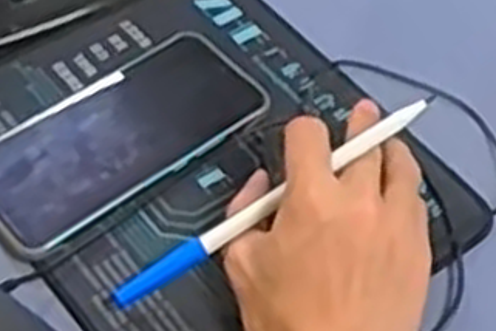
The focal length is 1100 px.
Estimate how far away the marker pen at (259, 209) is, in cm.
52.7
